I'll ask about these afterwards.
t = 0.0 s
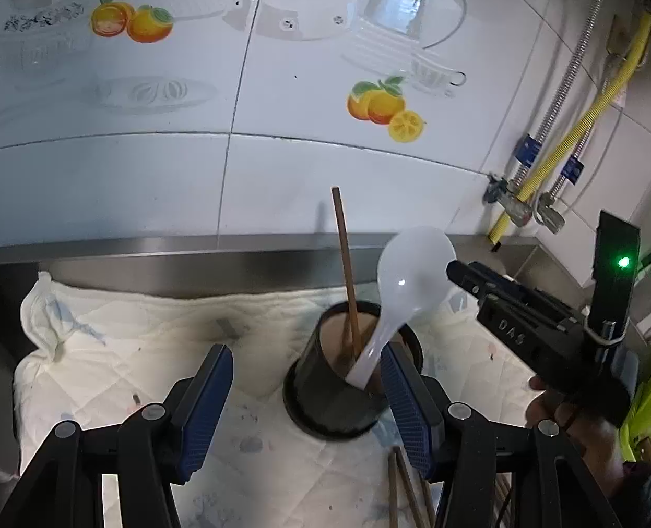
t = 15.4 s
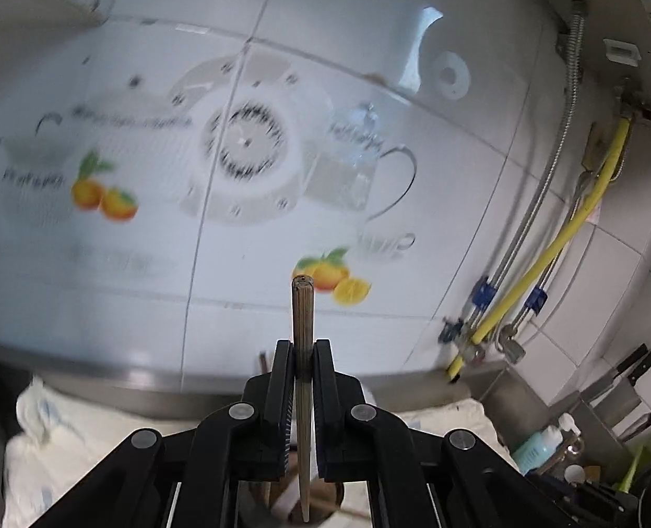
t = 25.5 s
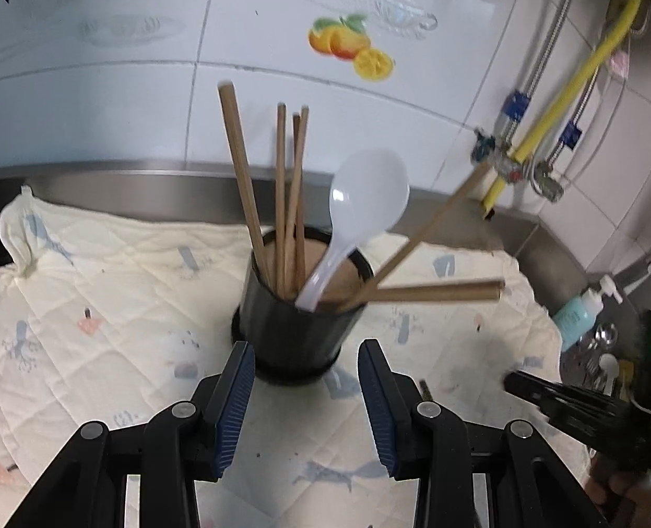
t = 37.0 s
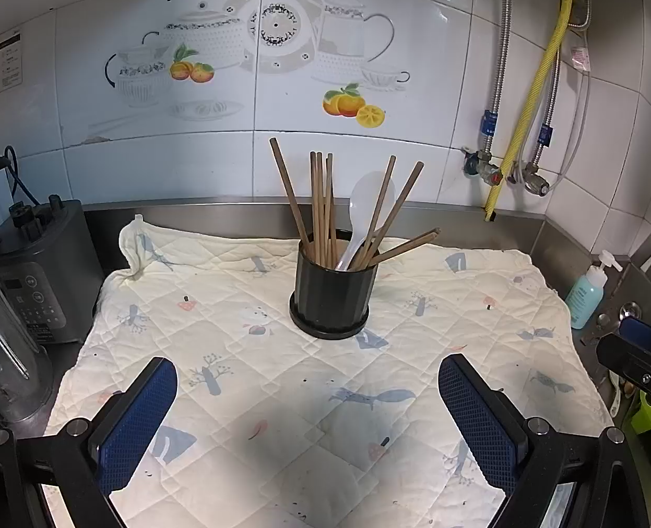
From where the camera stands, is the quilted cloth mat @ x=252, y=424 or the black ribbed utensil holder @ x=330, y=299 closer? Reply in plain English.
The quilted cloth mat is in front.
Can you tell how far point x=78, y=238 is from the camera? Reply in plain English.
About 349 mm.
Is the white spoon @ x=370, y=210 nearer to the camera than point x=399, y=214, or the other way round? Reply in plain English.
The white spoon @ x=370, y=210 is closer.
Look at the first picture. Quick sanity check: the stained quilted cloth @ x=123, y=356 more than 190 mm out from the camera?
yes
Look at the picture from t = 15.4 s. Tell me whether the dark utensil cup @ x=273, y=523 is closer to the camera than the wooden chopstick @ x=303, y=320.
no
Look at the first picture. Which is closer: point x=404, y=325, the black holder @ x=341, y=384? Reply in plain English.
The black holder @ x=341, y=384 is closest.
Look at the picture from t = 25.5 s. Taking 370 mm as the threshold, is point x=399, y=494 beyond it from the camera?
no
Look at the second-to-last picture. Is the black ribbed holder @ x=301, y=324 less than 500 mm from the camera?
yes
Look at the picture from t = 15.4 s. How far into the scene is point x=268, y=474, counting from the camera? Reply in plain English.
68 mm.
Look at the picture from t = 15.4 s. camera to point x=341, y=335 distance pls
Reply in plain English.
Close to 402 mm.
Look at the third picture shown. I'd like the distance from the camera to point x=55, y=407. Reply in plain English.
Point x=55, y=407 sits about 184 mm away.
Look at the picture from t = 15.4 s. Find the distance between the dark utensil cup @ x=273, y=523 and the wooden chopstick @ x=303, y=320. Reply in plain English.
Somewhere around 263 mm.
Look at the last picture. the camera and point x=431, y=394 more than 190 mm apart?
yes
